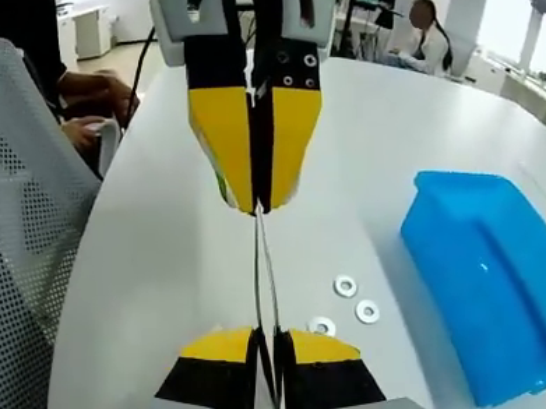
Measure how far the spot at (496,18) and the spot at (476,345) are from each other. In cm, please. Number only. 543.6
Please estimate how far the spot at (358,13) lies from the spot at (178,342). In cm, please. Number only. 235.4
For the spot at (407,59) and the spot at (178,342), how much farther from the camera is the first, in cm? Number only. 167.9
